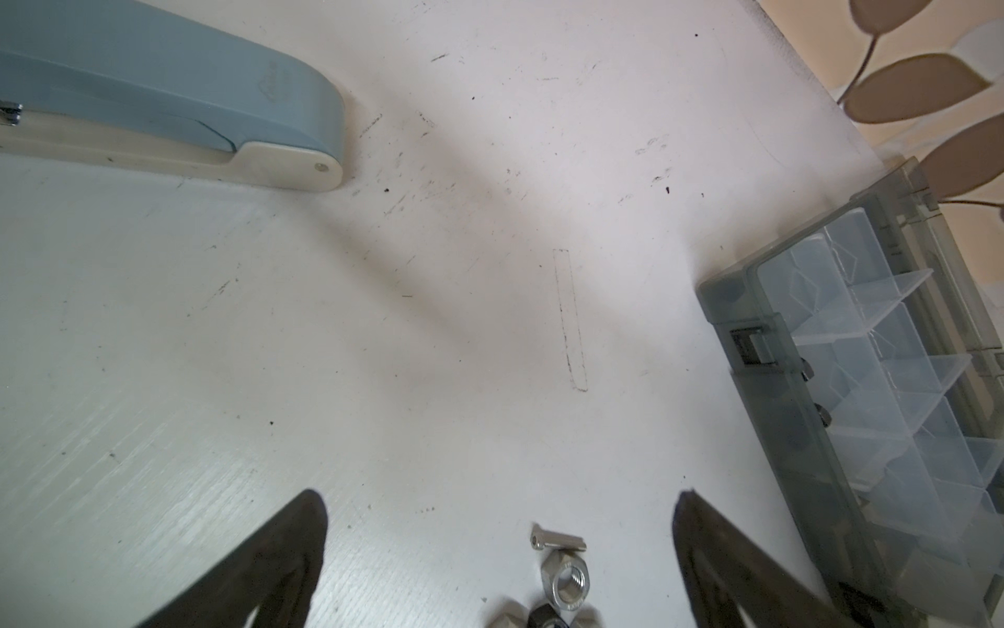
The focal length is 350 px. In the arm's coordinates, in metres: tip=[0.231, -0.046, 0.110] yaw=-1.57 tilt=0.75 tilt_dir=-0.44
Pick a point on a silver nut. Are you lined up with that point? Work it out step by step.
Silver nut: pixel (562, 570)
Where the gripper would land, going straight down: (425, 453)
Offset right in the image: about 0.074 m
Offset up in the image: about -0.058 m
Image right, in the arm's axes = (cos(yaw), sin(yaw)) = (cos(-1.57), sin(-1.57)) = (0.001, -1.000)
Image up, in the arm's axes = (-sin(yaw), cos(yaw)) = (1.000, 0.001)
Move = offset right * image right + offset up * image up = 0.074 * (0.001, -1.000) + (-0.058) * (1.000, 0.001) = (-0.058, -0.074) m
Target = tip + move = (0.231, -0.046) + (-0.058, -0.074) = (0.173, -0.120) m
Distance to move = sqrt((-0.058)^2 + (-0.074)^2) = 0.094 m
Lined up (within 0.02 m)? 0.094 >= 0.02, so no
